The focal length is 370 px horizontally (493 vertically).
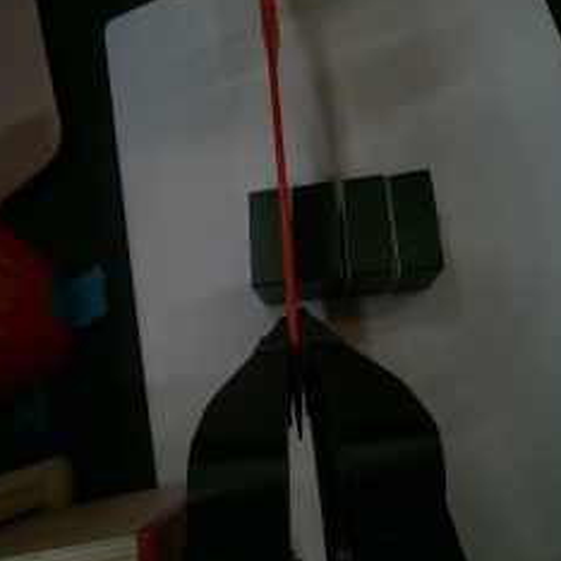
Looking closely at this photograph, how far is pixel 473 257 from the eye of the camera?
0.597 feet

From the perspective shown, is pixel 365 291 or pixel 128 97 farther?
pixel 128 97

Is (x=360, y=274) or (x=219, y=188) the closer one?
(x=360, y=274)

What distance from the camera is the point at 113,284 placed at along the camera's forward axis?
20.7 cm

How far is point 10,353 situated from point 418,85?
22.7 cm

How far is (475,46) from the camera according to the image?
20.3cm

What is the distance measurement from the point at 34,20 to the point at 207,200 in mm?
156

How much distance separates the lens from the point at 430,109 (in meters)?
0.20

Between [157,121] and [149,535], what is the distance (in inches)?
6.96

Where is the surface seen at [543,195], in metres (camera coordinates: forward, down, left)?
(0.182, -0.032, -0.132)

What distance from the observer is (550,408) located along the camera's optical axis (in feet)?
0.54

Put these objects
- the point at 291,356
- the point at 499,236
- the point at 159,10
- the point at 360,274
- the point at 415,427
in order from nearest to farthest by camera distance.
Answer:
1. the point at 415,427
2. the point at 291,356
3. the point at 360,274
4. the point at 499,236
5. the point at 159,10

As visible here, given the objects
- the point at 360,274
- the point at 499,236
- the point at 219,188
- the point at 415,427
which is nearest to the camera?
the point at 415,427

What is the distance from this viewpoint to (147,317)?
201 mm

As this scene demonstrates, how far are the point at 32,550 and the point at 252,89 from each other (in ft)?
0.62

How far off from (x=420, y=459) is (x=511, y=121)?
0.18m

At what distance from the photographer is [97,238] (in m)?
0.21

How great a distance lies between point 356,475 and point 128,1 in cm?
26.5

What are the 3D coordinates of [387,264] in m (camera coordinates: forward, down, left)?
(0.158, -0.005, -0.046)

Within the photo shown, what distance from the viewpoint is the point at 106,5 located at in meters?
0.24

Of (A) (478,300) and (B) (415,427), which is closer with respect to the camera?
(B) (415,427)

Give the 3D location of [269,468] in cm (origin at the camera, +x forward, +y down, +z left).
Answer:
(7.1, 2.7, 0.2)

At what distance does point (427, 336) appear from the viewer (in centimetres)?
17.8
